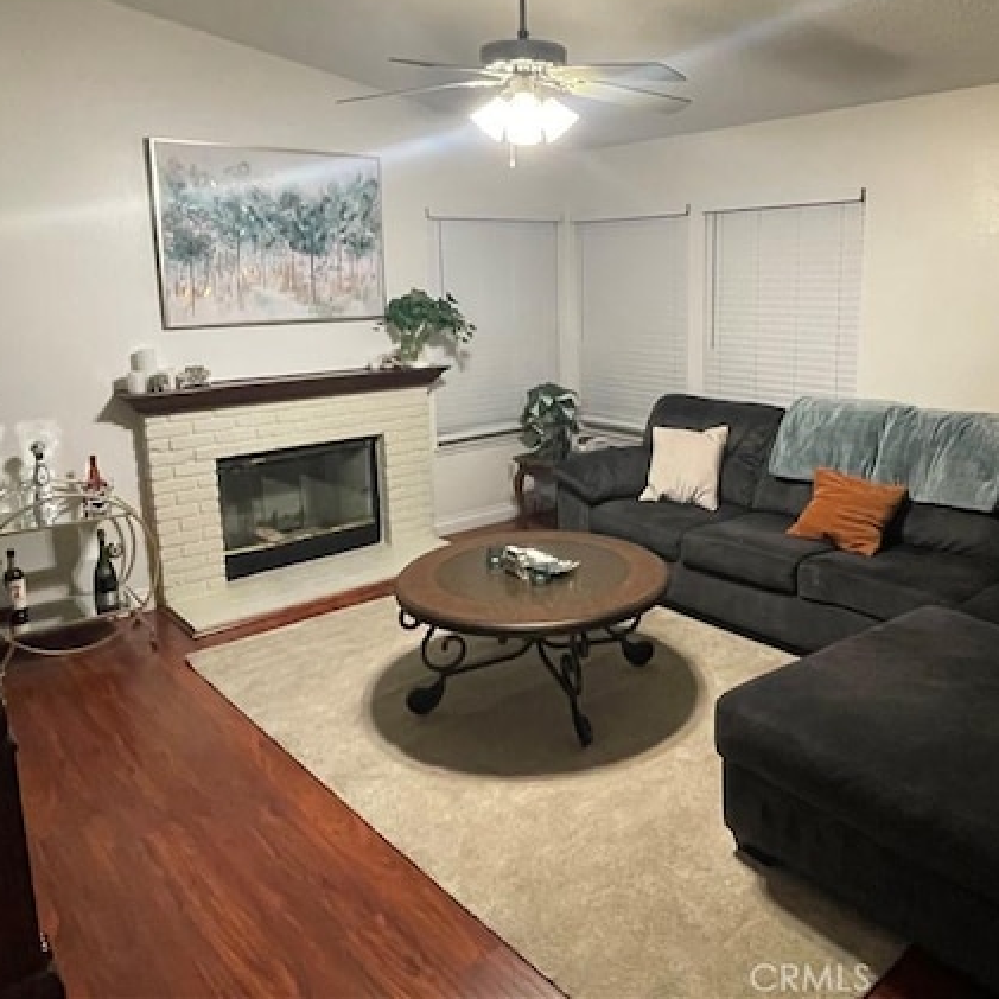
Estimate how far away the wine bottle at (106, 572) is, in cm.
399.4
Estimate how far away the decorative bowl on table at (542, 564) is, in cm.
323.2
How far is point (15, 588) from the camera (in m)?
3.75
